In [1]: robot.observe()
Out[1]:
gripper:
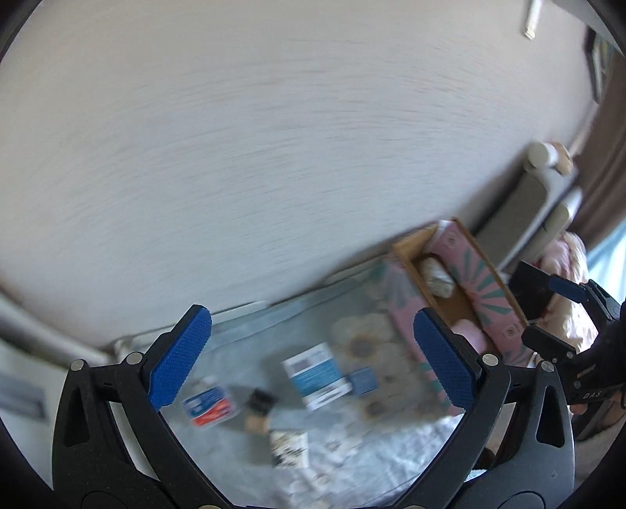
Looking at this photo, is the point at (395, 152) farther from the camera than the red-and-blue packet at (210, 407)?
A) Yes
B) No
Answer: B
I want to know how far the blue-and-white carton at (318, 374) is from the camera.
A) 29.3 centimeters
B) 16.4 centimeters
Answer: A
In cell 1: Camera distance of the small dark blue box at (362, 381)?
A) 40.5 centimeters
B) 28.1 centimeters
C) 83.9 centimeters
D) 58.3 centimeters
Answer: B
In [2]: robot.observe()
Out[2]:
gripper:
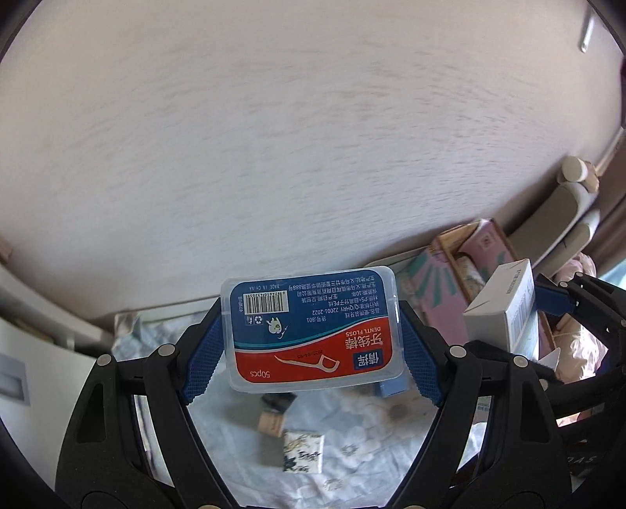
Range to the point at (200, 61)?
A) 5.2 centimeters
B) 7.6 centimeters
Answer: B
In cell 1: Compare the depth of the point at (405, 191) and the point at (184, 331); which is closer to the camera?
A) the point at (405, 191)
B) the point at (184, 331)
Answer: B
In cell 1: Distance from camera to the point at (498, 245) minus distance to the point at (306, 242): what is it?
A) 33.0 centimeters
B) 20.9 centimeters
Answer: B
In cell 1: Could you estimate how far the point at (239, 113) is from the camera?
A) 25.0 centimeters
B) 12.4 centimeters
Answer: B
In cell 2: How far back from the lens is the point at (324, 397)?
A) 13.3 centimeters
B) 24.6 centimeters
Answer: B
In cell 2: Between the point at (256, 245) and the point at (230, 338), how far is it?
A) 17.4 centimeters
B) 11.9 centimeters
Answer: B
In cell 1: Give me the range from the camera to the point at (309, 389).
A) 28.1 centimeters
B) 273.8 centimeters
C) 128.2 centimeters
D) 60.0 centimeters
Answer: A
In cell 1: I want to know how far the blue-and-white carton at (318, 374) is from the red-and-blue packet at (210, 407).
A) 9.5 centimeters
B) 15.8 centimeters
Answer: B
